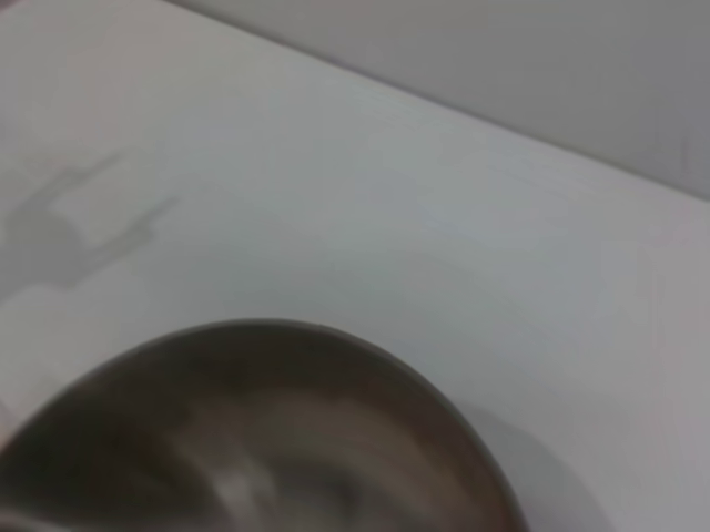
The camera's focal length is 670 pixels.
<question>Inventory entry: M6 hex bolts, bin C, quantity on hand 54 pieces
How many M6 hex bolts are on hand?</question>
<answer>54 pieces</answer>
<question>How far is the table at (332, 165) from where the picture was taken? Reply in plain English.</question>
<answer>The distance from the camera to the table at (332, 165) is 42 centimetres.</answer>
<question>Report the depth value at the surface at (668, 382). Reply in plain English.</question>
<answer>The picture puts the surface at (668, 382) at a depth of 31 centimetres.</answer>
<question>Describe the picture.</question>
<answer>A blurry close view shows a dark, round, bowl-like object over a white surface, with a grey area behind and a forked shadow on the left.</answer>
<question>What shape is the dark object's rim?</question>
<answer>The visible rim is curved, like part of a circle.</answer>
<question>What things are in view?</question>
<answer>A dark round bowl-like object, a white surface, a grey surface and shadows</answer>
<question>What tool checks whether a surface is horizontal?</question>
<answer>A spirit level</answer>
